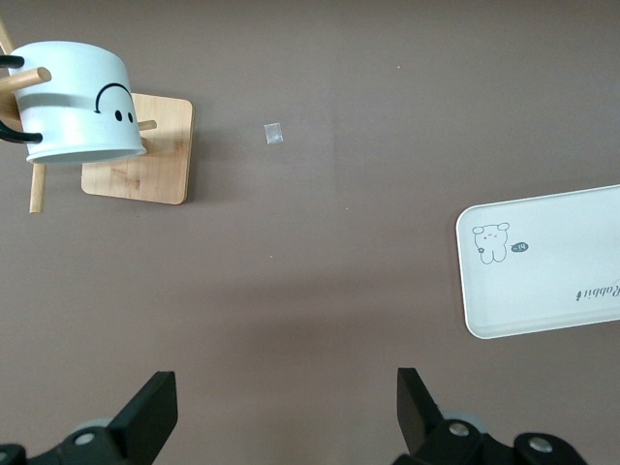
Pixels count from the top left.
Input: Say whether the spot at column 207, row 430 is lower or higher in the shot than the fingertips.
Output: In the shot, the spot at column 207, row 430 appears lower than the fingertips.
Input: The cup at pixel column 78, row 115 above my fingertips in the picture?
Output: Yes.
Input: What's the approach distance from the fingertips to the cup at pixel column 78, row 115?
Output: 14.7cm along the approach axis.
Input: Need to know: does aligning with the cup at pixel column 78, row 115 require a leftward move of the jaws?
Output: yes
